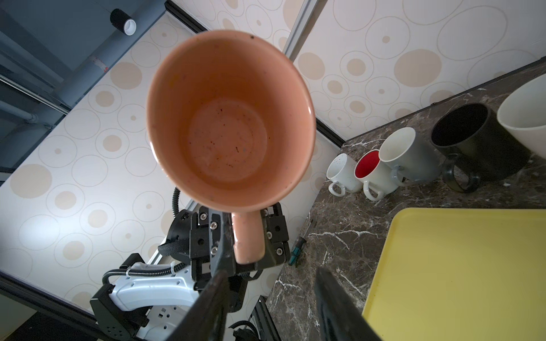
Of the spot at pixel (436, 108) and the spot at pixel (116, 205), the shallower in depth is the spot at pixel (436, 108).
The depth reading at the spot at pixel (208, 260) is 195mm.
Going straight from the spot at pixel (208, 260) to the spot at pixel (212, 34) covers 184mm.
